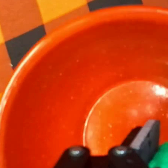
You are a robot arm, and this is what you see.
Q: How far away from the viewer does point (59,101) sit?
A: Approximately 19.4 centimetres
Q: Distance, point (59,101) to point (69,32)?
A: Approximately 5.2 centimetres
Q: Along the viewing direction, how far away is point (166,63)?
A: Approximately 17.7 centimetres
Q: In this picture, how far from the camera is point (82,84)?
A: Approximately 19.7 centimetres
Q: What's the camera depth reading for point (141,18)?
A: Approximately 15.1 centimetres
